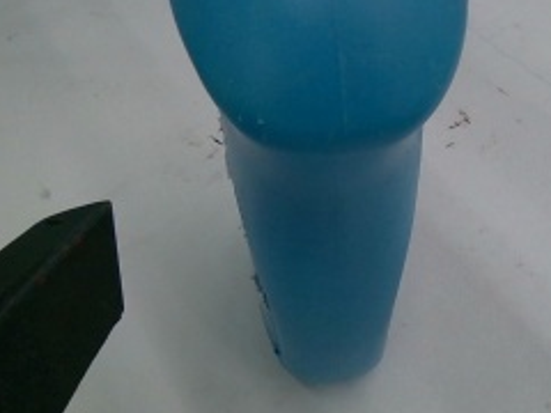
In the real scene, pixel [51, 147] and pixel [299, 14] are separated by 24 cm, point to point.
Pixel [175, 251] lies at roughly 23 cm from the camera.
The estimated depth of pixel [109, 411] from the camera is 20 cm.
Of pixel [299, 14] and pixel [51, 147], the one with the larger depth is pixel [51, 147].
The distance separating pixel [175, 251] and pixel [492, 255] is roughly 14 cm.
